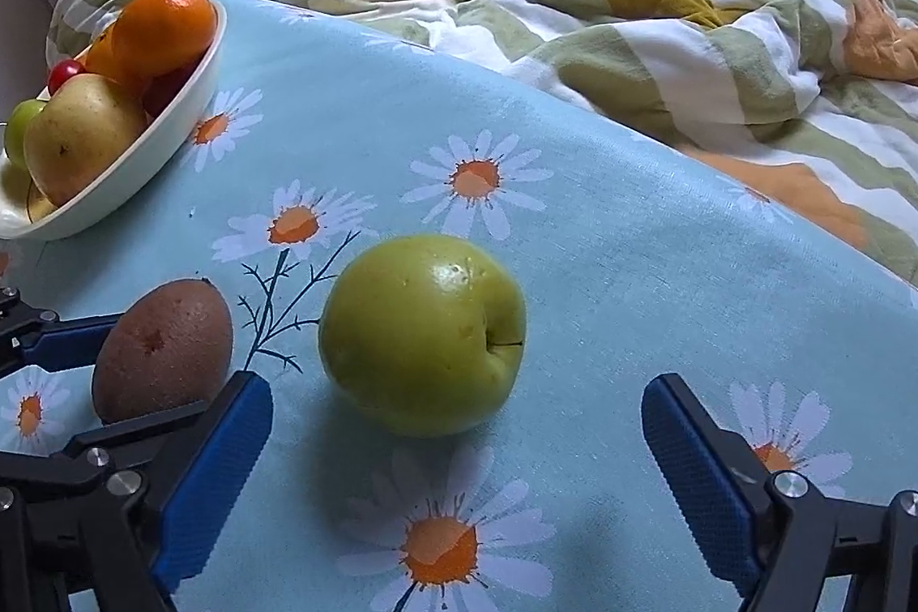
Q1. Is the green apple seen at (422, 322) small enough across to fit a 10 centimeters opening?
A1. yes

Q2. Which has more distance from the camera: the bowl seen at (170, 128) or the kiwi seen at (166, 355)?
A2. the bowl

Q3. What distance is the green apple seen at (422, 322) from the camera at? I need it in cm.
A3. Close to 11.1 centimeters.

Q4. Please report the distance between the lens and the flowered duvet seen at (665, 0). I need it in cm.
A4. Somewhere near 47.5 centimeters.

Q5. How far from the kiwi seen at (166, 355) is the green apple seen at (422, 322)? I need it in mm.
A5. 90 millimeters

